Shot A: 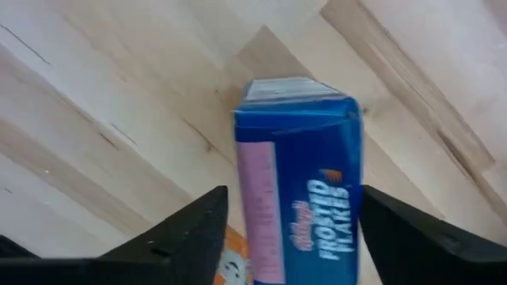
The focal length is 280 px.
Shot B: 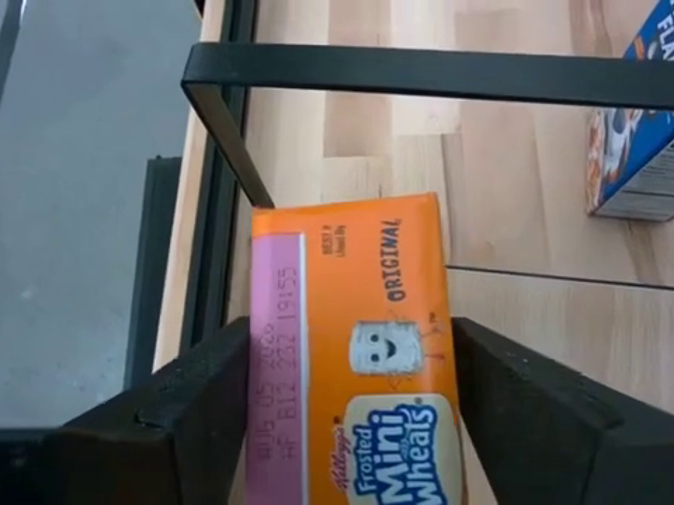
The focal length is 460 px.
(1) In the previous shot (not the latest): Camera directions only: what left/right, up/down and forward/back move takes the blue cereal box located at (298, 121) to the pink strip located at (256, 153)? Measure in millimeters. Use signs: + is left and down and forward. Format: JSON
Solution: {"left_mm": 14, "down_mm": 10, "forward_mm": 2}
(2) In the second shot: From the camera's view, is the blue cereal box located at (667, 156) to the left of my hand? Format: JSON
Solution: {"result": false}
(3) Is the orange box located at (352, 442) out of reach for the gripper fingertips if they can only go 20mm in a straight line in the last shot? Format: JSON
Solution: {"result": true}
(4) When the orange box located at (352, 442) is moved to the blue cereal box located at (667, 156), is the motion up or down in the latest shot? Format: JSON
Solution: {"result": "up"}
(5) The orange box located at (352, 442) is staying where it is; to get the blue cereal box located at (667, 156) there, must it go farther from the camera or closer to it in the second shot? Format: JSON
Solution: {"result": "closer"}
